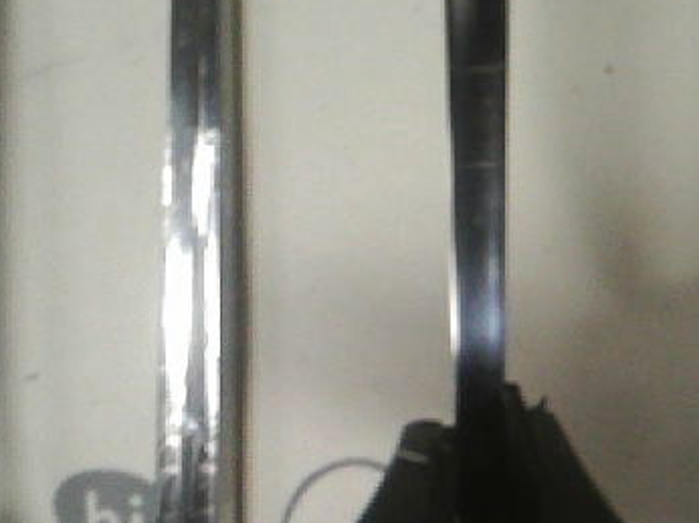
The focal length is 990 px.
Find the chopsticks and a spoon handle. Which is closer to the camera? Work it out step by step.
Chopsticks: pixel (201, 208), depth ≈ 16.1 cm
Spoon handle: pixel (477, 126), depth ≈ 11.5 cm
Comparison: 11.5 < 16.1
Closer to the camera: spoon handle
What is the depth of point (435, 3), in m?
0.15
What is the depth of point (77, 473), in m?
0.17
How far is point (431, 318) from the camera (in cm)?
15.3
